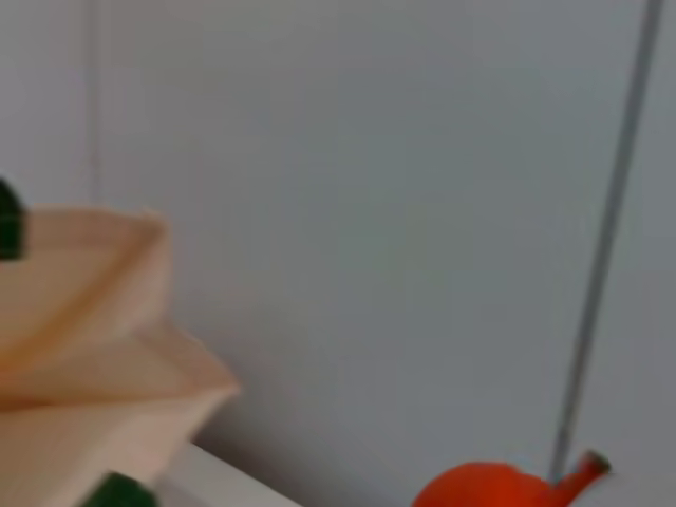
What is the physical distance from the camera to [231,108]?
42.5cm

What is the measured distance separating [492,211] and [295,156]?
0.133m

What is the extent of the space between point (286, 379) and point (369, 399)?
2.56 inches

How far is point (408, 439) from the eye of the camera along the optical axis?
394 mm

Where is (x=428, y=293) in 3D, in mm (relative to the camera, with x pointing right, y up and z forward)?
(48, -22, 370)

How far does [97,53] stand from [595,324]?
1.291 feet

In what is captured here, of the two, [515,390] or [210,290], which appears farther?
[210,290]

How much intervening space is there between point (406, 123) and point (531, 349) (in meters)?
0.142

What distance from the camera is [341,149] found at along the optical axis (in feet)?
1.272

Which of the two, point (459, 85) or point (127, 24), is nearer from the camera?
point (459, 85)

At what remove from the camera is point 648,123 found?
0.295 metres

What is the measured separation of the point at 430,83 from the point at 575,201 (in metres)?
0.100

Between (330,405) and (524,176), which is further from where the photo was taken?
(330,405)

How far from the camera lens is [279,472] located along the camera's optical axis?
1.496ft

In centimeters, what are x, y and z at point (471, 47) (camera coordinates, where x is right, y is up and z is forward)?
(6.6, 10.8, 33.5)

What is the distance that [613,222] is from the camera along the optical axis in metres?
0.311

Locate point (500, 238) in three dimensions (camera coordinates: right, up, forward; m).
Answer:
(0.083, 0.009, 0.343)

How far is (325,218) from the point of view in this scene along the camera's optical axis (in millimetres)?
401

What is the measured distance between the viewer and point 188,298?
1.565ft

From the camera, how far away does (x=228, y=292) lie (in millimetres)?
454

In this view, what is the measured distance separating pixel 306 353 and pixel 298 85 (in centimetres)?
17.3
